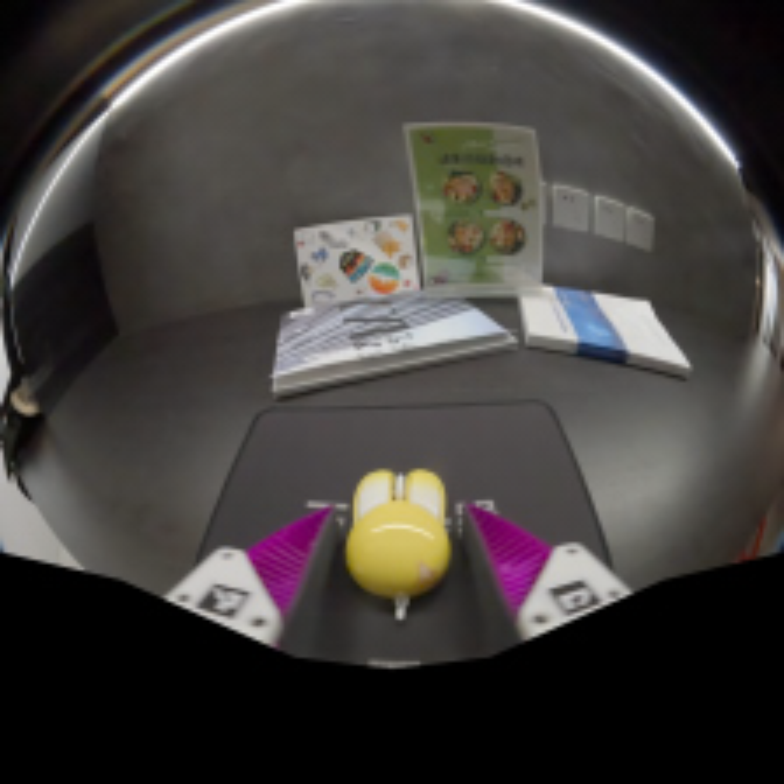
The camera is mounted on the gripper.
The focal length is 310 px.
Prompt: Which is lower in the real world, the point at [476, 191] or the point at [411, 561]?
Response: the point at [411, 561]

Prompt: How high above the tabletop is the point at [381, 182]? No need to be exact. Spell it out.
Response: twenty-two centimetres

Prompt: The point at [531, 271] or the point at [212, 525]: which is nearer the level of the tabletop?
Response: the point at [212, 525]

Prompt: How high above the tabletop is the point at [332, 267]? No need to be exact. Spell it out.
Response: seven centimetres

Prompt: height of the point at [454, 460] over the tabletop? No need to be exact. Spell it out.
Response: zero centimetres

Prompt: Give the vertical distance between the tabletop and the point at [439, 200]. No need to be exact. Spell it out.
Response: eighteen centimetres

